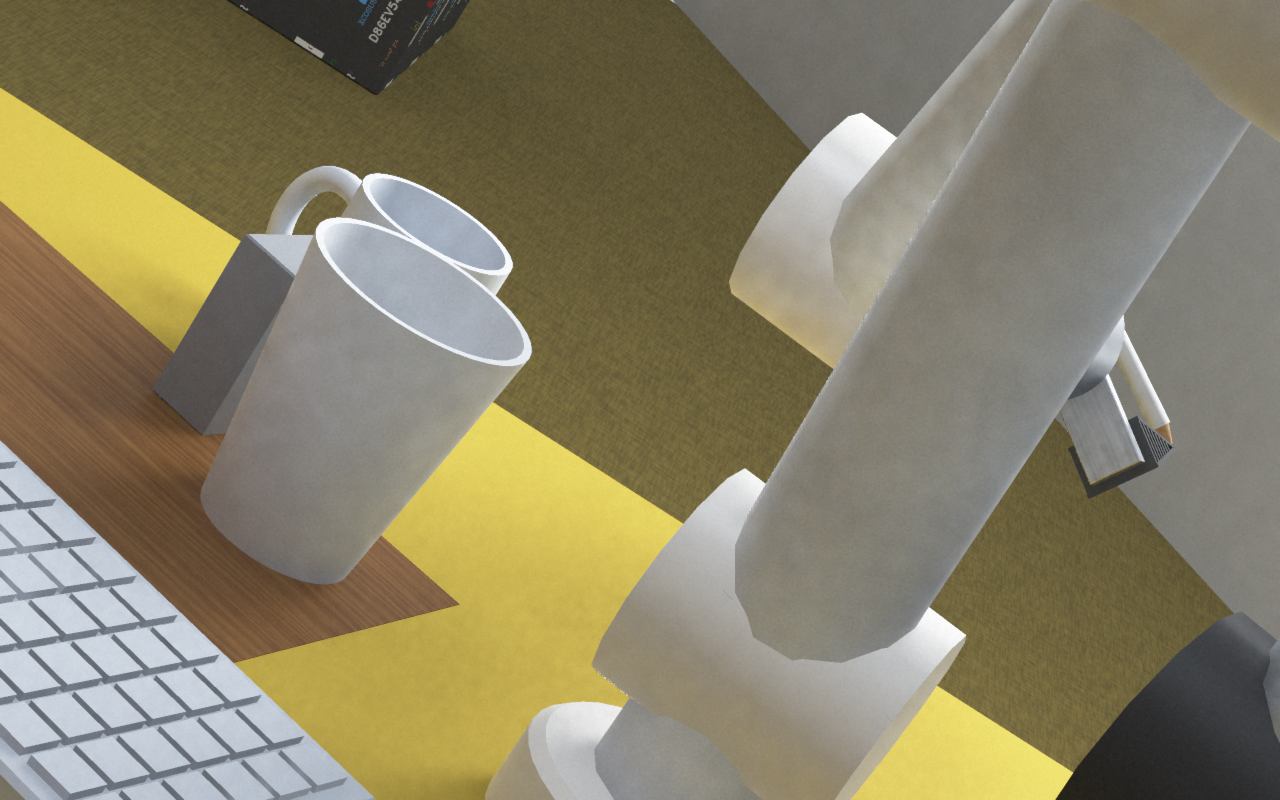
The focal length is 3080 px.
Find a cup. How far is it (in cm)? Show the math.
Position in the image: (356, 399)
Opposite edges: (295, 578), (439, 255)
Size in pixels = √((439 − 295)² + (578 − 255)²) = 354 px
Real size ≈ 12.4 cm
Depth = focal length × real size / size in pixels = 3080 × 12.4 / 354 = 107.9 cm
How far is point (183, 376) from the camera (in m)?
1.100
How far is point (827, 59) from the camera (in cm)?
511.0
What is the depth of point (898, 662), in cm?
91.9
